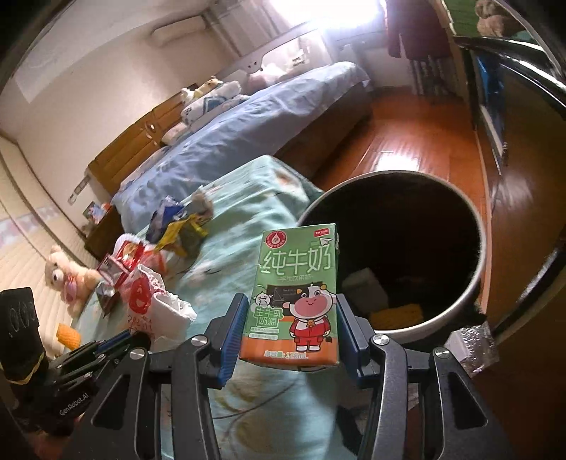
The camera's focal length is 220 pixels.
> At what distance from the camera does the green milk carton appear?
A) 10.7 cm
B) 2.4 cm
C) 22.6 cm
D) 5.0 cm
A) 10.7 cm
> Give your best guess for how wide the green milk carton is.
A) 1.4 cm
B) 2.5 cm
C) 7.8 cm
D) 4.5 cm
D) 4.5 cm
